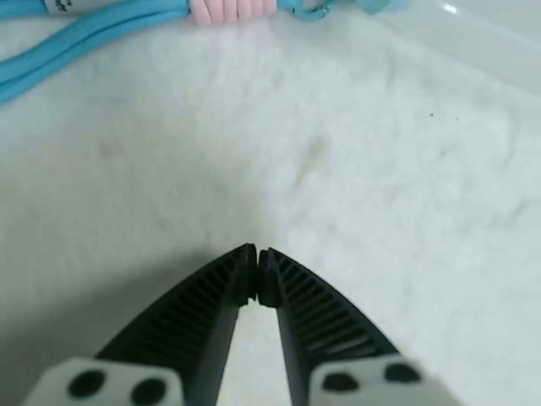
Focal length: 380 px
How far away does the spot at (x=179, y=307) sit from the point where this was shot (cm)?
10.2 cm
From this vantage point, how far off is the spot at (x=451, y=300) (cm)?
16.8 cm
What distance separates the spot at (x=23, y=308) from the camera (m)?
0.137 m
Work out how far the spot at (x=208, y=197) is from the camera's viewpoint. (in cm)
15.4 cm
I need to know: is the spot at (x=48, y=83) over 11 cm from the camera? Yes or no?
Yes
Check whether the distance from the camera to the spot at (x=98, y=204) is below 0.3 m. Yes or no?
Yes
